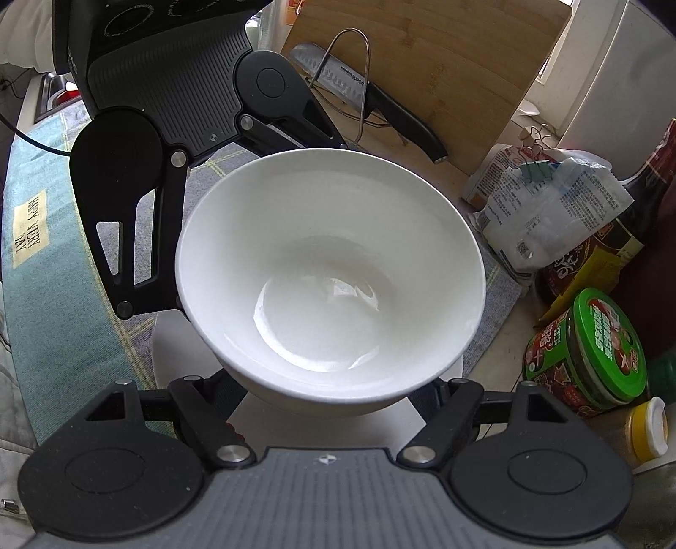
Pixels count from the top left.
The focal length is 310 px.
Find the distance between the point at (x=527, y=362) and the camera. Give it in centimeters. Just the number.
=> 22.6
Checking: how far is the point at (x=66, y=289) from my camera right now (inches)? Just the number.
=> 8.0
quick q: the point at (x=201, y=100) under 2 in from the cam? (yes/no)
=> No
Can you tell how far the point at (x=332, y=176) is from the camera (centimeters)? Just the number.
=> 13.6
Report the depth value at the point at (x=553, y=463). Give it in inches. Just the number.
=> 1.7
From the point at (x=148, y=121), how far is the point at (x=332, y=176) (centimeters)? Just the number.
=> 8.6
